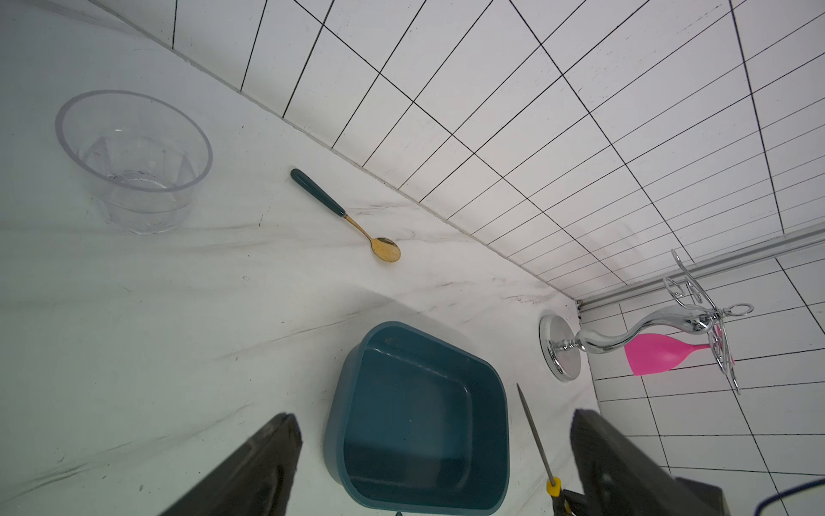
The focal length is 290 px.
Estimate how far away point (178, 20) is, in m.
0.346
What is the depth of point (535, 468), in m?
0.513
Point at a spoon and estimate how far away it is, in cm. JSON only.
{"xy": [385, 248], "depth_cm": 45.8}
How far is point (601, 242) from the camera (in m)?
0.680
